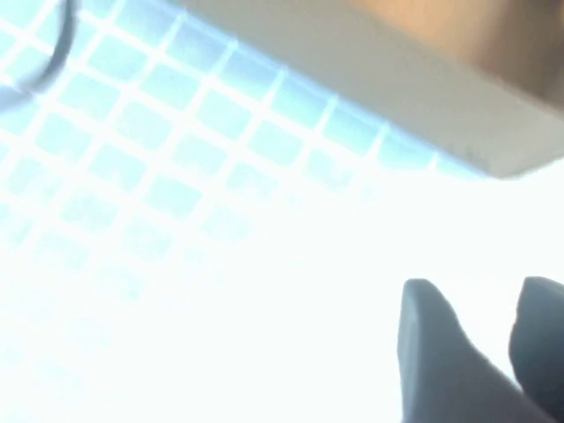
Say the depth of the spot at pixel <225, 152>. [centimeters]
~42.7 centimetres
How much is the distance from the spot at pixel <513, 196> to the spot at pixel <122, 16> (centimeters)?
~35.0 centimetres
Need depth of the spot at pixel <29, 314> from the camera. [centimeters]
~39.3 centimetres
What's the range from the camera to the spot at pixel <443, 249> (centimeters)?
~42.9 centimetres
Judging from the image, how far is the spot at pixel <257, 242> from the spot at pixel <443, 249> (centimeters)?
~14.9 centimetres
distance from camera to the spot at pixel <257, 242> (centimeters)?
~41.8 centimetres
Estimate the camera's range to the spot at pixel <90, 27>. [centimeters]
~43.3 centimetres
